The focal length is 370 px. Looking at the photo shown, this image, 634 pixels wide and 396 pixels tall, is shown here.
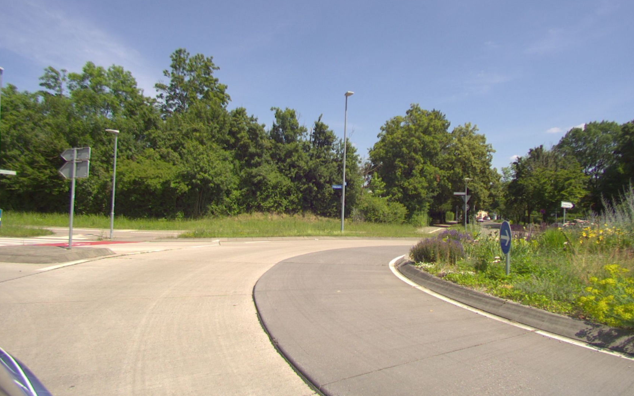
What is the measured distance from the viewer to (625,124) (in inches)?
1905

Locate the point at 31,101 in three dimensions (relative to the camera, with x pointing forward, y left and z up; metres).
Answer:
(35.88, 27.91, 9.18)

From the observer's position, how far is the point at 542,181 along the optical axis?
4934 cm

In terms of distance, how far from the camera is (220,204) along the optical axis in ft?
98.1

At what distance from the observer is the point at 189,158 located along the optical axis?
2910 centimetres

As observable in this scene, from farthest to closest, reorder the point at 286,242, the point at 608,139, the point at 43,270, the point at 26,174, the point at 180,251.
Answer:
the point at 608,139 → the point at 26,174 → the point at 286,242 → the point at 180,251 → the point at 43,270

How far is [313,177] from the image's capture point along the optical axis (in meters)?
32.6

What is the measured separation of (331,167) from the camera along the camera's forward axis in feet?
108

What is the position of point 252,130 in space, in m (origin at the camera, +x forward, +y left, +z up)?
(30.41, 5.31, 5.43)

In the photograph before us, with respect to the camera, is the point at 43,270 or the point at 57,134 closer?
the point at 43,270

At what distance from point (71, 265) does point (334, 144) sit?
27.7 metres

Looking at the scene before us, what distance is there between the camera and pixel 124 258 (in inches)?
413

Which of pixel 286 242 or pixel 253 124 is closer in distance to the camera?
pixel 286 242

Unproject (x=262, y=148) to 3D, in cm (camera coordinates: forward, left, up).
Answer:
(3125, 466, 405)

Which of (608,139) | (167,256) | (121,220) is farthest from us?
(608,139)

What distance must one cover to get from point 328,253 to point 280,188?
65.3 ft

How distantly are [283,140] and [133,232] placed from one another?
630 inches

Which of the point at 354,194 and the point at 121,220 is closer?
the point at 121,220

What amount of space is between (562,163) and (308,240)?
52.3 meters

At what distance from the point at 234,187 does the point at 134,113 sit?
516 inches

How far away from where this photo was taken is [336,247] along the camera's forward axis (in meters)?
15.3

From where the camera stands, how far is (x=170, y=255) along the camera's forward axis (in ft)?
37.1

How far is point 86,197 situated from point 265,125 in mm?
15665
